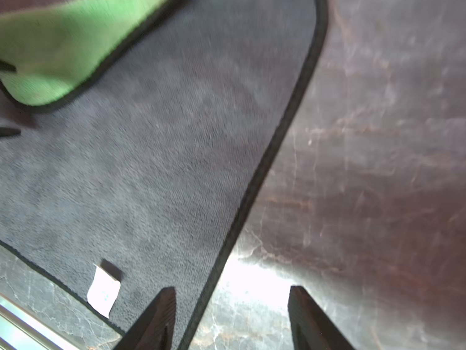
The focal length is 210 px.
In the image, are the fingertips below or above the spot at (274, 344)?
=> Above
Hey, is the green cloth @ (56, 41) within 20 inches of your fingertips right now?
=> Yes
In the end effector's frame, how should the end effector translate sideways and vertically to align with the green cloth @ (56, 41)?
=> 6.3 inches left / 4.3 inches up
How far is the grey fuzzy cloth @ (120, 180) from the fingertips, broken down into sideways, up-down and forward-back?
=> 3.8 inches left / 0.3 inches up / 3.9 inches forward
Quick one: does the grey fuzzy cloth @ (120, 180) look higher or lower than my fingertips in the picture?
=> Higher
